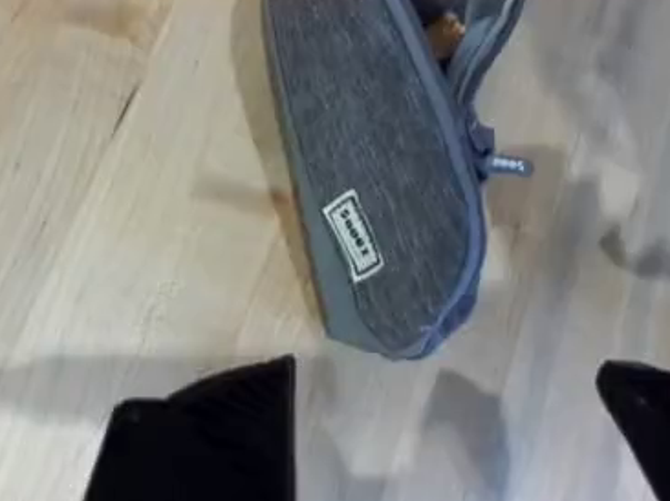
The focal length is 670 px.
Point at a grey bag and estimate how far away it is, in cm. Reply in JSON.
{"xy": [387, 139], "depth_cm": 27.0}
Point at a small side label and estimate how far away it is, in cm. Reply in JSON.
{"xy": [343, 213], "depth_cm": 29.5}
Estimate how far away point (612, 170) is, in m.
0.375
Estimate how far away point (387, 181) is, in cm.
27.5
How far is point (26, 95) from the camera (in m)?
0.320
